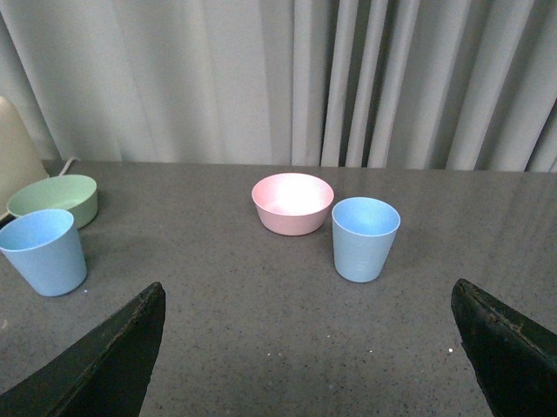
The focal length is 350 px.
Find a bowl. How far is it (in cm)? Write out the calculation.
Position in the image: (292, 201)
Endpoints: (255, 204), (330, 204)
Size in the image = 330 - 255 = 75 px
True size ≈ 11.1 cm
Depth = focal length * true size / size in the image = 350 * 11.1 / 75 = 51.8 cm
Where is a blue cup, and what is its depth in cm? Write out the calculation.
Position in the image: (366, 223)
Endpoints: (366, 197), (366, 281)
Size in the image = 281 - 197 = 84 px
True size ≈ 10.3 cm
Depth = focal length * true size / size in the image = 350 * 10.3 / 84 = 42.9 cm
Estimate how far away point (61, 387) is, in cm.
6.1
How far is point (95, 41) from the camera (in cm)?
59.4
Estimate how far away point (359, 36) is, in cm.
55.1
